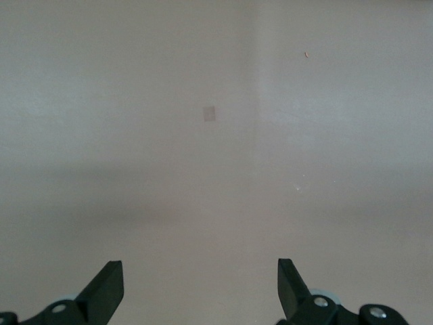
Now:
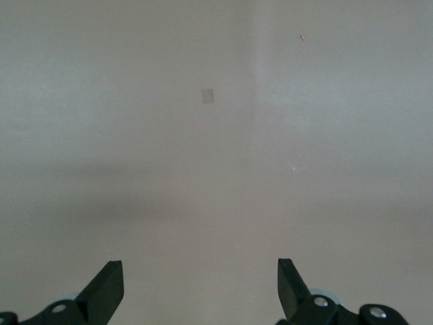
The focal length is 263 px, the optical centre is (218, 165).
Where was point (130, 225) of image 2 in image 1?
[127, 246]
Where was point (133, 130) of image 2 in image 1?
[132, 148]
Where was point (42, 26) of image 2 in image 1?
[40, 42]
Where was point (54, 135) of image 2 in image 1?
[50, 152]
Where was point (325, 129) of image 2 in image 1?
[329, 148]
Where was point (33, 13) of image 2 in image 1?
[31, 29]
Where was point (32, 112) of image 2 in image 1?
[27, 129]
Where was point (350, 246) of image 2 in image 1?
[355, 268]
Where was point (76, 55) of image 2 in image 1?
[74, 72]
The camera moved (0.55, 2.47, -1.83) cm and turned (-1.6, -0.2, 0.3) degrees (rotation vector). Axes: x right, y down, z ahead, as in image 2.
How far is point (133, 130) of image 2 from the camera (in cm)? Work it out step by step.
In image 1: (132, 148)
Lens distortion: small
With the camera's turn undone = (132, 148) rotated by (1.6, 0.2, -0.3) degrees = (133, 141)
Shift in y = 141 − 130 = 11 px
Pixels from centre = 141 − 165 = -24 px
Depth = (focal length × move down − pixels from centre × move ahead) ÷ shift = (263 × 2.47 − (-24) × (-1.83)) ÷ 11 = (649.61 − 43.92) ÷ 11 = 605.69 ÷ 11 = 55.1 cm
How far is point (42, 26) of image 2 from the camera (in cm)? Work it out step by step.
In image 1: (40, 42)
Lens distortion: small
With the camera's turn undone = (40, 42) rotated by (1.6, 0.2, -0.3) degrees = (38, 34)
Shift in y = 34 − 26 = 8 px, too small to triangulate
Depth ≈ 49.9 cm
